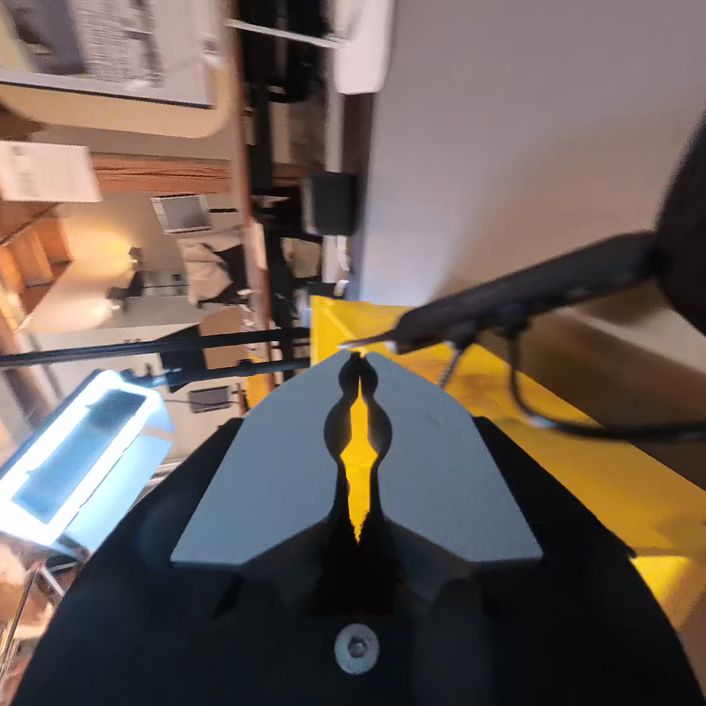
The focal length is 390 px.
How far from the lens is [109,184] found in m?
2.336

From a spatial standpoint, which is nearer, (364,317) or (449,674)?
(449,674)

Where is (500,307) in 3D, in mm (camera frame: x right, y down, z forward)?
(67, -19, 176)

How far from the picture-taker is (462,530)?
0.215ft

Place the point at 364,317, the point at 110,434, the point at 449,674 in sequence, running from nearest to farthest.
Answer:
the point at 449,674, the point at 364,317, the point at 110,434

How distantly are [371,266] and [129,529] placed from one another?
0.447 metres

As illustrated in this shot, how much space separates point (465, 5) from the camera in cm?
28.0

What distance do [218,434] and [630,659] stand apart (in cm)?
8.3

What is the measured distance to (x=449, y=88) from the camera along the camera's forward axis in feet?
1.003

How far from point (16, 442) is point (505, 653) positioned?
13.927 ft

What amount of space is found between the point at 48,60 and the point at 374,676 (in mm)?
549

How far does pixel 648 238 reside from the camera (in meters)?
0.156

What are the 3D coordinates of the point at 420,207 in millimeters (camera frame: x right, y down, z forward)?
(62, -129, 360)

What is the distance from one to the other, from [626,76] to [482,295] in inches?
4.38

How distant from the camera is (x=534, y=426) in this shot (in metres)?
0.179

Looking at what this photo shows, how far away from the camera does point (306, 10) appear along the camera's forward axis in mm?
1602

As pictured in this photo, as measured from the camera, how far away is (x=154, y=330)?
474.7 cm

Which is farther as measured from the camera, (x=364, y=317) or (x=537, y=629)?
(x=364, y=317)

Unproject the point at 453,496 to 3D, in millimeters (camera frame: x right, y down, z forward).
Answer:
(20, 28, 72)

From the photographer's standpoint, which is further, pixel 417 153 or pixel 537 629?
pixel 417 153

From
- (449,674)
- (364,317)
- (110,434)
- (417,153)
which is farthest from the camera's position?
(110,434)

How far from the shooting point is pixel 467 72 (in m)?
0.284

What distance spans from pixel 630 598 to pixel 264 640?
54mm
